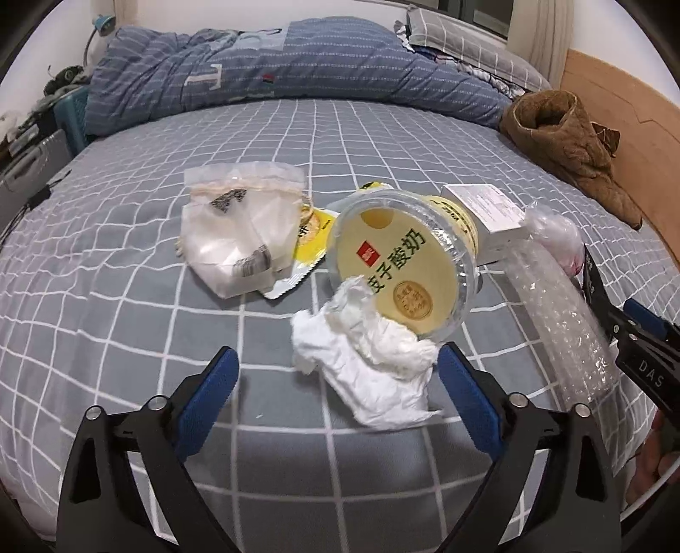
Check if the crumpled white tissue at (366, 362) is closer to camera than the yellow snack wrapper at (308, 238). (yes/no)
Yes
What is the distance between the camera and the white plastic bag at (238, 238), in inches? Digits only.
6.0
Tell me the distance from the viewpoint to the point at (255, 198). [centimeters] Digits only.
15.7
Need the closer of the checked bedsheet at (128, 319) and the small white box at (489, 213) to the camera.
checked bedsheet
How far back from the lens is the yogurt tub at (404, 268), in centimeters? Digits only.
12.4
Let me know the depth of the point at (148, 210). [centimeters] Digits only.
22.6
